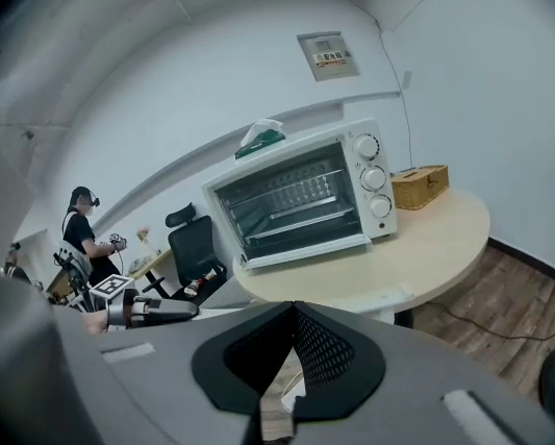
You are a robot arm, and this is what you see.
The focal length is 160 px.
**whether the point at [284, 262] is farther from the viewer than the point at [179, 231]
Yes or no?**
No

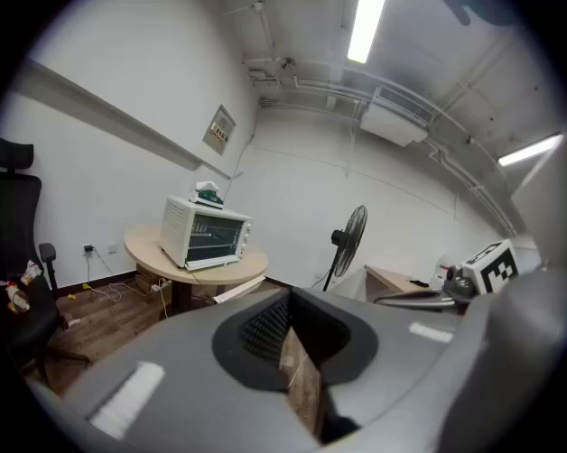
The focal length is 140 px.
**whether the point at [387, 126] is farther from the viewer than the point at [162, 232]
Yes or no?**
Yes

